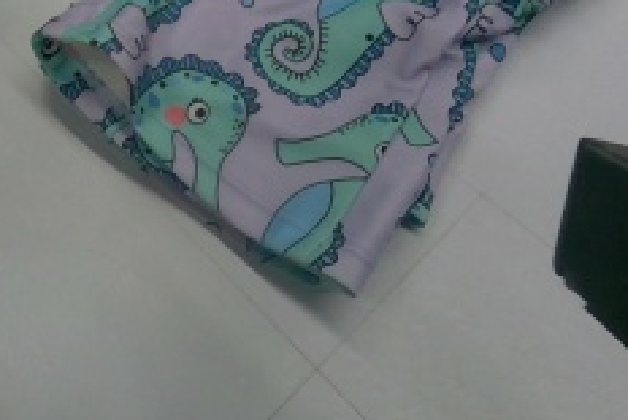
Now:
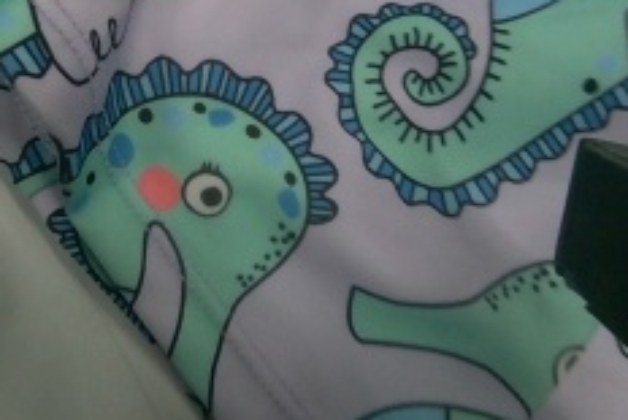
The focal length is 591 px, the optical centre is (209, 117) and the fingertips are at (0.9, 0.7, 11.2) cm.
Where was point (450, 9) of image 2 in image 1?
[299, 19]
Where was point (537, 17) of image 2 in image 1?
[339, 14]
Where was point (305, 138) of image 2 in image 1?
[240, 81]
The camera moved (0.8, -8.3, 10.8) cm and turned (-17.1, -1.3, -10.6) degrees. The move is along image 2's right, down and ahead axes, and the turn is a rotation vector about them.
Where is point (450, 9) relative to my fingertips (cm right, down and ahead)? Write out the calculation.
Match in image 1: (299, 19)
Lens distortion: small
Corrected for the turn = (299, 19) rotated by (17.1, 1.3, 10.6) degrees = (358, -155)
Shift in y = -155 - 9 = -164 px
Pixels from centre = -155 - 117 = -272 px
Depth = (focal length * move down - pixels from centre * move ahead) / shift = (591 * (-8.3) - (-272) * 10.8) / (-164) = (-4905.3 - (-2937.6)) / (-164) = -1967.7 / (-164) = 12.0 cm
Right of the camera = (x - centre x) * depth / focal length = (450 - 209) * 12.0 / 591 = 4.9 cm
Down from the camera = (y - centre y) * depth / focal length = (9 - 117) * 12.0 / 591 = -2.2 cm
Offset = (right, down, depth) - fingertips = (4.9, -2.2, 12.0) - (0.9, 0.7, 11.2) = (4.0, -2.9, 0.8) cm
If I closed now, would that point be between the fingertips? no
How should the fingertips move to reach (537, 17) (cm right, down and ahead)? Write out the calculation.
Match in image 1: (339, 14)
Lens distortion: small
Corrected for the turn = (339, 14) rotated by (17.1, 1.3, 10.6) degrees = (403, -153)
Shift in y = -153 - 17 = -170 px
Pixels from centre = -153 - 117 = -270 px
Depth = (focal length * move down - pixels from centre * move ahead) / shift = (591 * (-8.3) - (-270) * 10.8) / (-170) = (-4905.3 - (-2916)) / (-170) = -1989.3 / (-170) = 11.7 cm
Right of the camera = (x - centre x) * depth / focal length = (537 - 209) * 11.7 / 591 = 6.5 cm
Down from the camera = (y - centre y) * depth / focal length = (17 - 117) * 11.7 / 591 = -2.0 cm
Offset = (right, down, depth) - fingertips = (6.5, -2.0, 11.7) - (0.9, 0.7, 11.2) = (5.6, -2.7, 0.5) cm
If I closed now, would that point be between the fingertips? no
